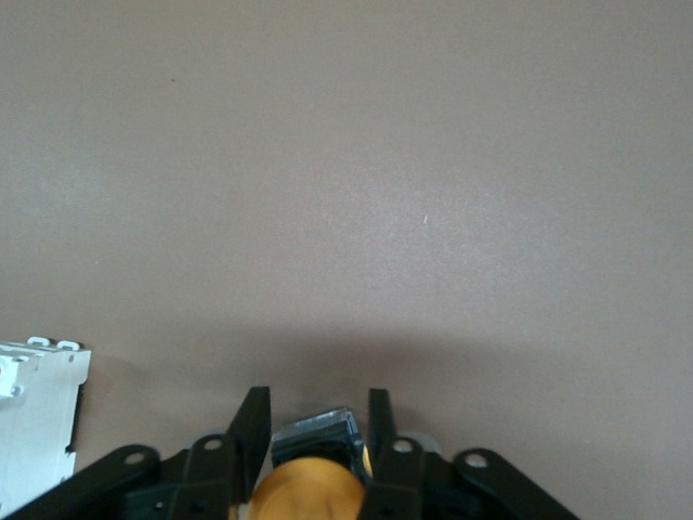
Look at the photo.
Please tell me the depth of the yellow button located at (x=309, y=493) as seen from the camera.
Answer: 5.0 inches
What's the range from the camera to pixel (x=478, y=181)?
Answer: 8.0 inches
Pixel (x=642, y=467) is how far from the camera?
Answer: 7.3 inches
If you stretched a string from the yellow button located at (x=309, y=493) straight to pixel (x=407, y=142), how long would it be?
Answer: 6.2 inches
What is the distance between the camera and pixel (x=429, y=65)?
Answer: 8.3 inches
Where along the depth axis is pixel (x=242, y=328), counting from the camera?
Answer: 8.2 inches
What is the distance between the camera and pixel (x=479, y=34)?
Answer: 8.2 inches
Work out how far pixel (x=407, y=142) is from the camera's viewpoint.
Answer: 8.2 inches
